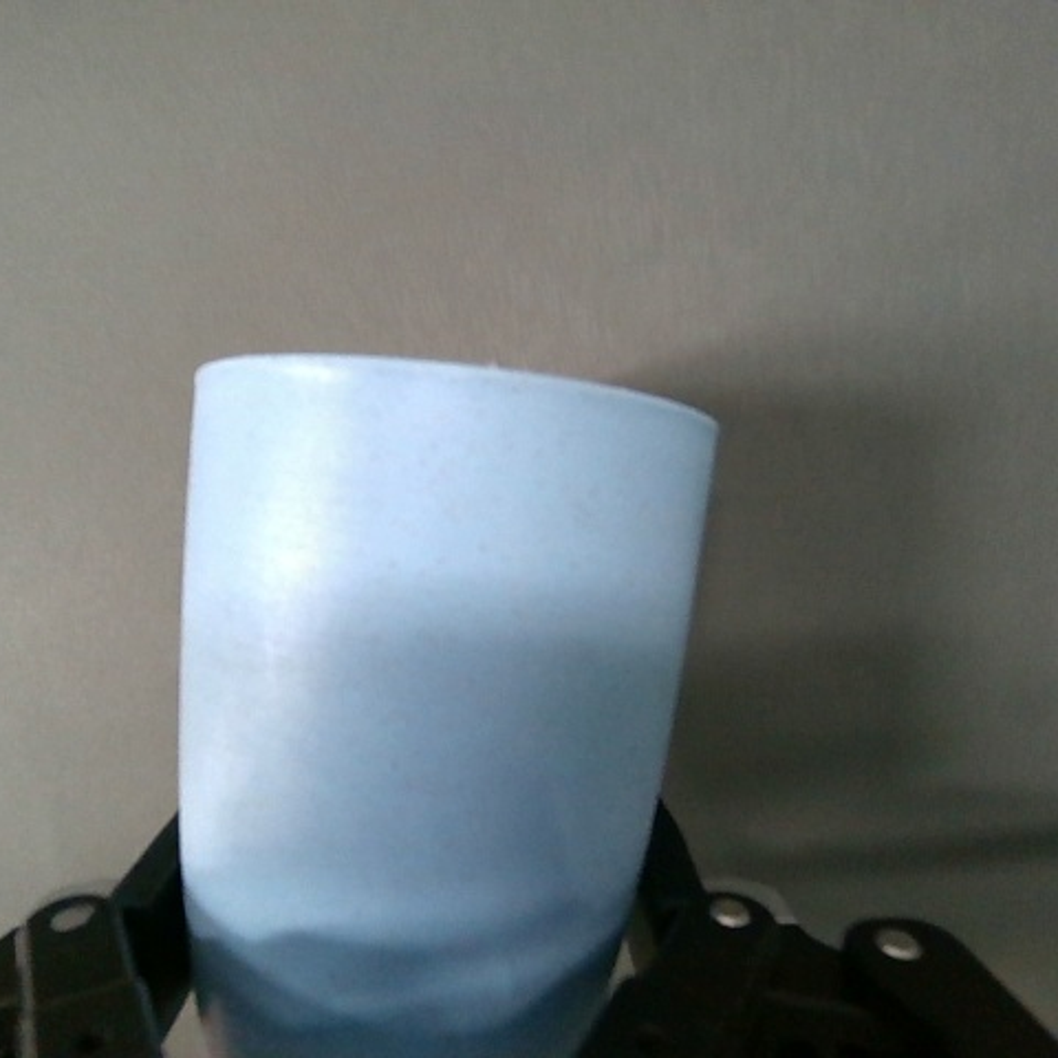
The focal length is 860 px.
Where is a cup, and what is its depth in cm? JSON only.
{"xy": [441, 556], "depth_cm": 8.4}
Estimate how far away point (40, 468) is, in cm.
30.0
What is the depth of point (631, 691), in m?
0.097
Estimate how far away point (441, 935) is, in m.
0.093
